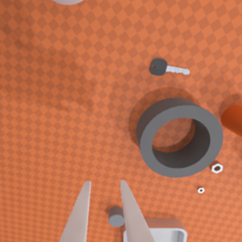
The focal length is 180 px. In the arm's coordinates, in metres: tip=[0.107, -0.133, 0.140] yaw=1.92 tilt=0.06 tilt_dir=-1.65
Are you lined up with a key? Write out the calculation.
Key: at (164, 68)
Spot straight below the gripper: (108, 131)
Error right in the image ~ 0.079 m
Error up in the image ~ 0.096 m
Image right, in the arm's axes = (cos(yaw), sin(yaw)) = (cos(1.92), sin(1.92)) = (-0.342, 0.940)
Image up, in the arm's axes = (-sin(yaw), cos(yaw)) = (-0.940, -0.342)
Move = error right * image right + error up * image up = 0.079 * (-0.342, 0.940) + 0.096 * (-0.940, -0.342) = (-0.117, 0.041) m
Target = tip + move = (0.107, -0.133) + (-0.117, 0.041) = (-0.010, -0.092) m
Distance to move = sqrt((-0.117)**2 + 0.041**2) = 0.124 m
Lined up (within 0.02 m)? 0.124 >= 0.02, so no
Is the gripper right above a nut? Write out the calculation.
Nut: at (214, 165)
Spot straight below the gripper: (108, 131)
Error right in the image ~ 0.173 m
Error up in the image ~ -0.056 m
Image right, in the arm's axes = (cos(yaw), sin(yaw)) = (cos(1.92), sin(1.92)) = (-0.342, 0.940)
Image up, in the arm's axes = (-sin(yaw), cos(yaw)) = (-0.940, -0.342)
Move = error right * image right + error up * image up = 0.173 * (-0.342, 0.940) + (-0.056) * (-0.940, -0.342) = (-0.007, 0.182) m
Target = tip + move = (0.107, -0.133) + (-0.007, 0.182) = (0.100, 0.049) m
Distance to move = sqrt((-0.007)**2 + 0.182**2) = 0.182 m
Lined up (within 0.02 m)? 0.182 >= 0.02, so no
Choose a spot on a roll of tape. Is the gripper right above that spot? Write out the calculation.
Roll of tape: at (191, 152)
Spot straight below the gripper: (108, 131)
Error right in the image ~ 0.126 m
Error up in the image ~ -0.025 m
Image right, in the arm's axes = (cos(yaw), sin(yaw)) = (cos(1.92), sin(1.92)) = (-0.342, 0.940)
Image up, in the arm's axes = (-sin(yaw), cos(yaw)) = (-0.940, -0.342)
Move = error right * image right + error up * image up = 0.126 * (-0.342, 0.940) + (-0.025) * (-0.940, -0.342) = (-0.020, 0.127) m
Target = tip + move = (0.107, -0.133) + (-0.020, 0.127) = (0.087, -0.006) m
Distance to move = sqrt((-0.020)**2 + 0.127**2) = 0.129 m
Lined up (within 0.02 m)? 0.129 >= 0.02, so no
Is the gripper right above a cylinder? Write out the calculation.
Cylinder: at (116, 216)
Spot straight below the gripper: (108, 131)
Error right in the image ~ 0.013 m
Error up in the image ~ -0.159 m
Image right, in the arm's axes = (cos(yaw), sin(yaw)) = (cos(1.92), sin(1.92)) = (-0.342, 0.940)
Image up, in the arm's axes = (-sin(yaw), cos(yaw)) = (-0.940, -0.342)
Move = error right * image right + error up * image up = 0.013 * (-0.342, 0.940) + (-0.159) * (-0.940, -0.342) = (0.145, 0.067) m
Target = tip + move = (0.107, -0.133) + (0.145, 0.067) = (0.252, -0.066) m
Distance to move = sqrt(0.145**2 + 0.067**2) = 0.160 m
Lined up (within 0.02 m)? 0.160 >= 0.02, so no
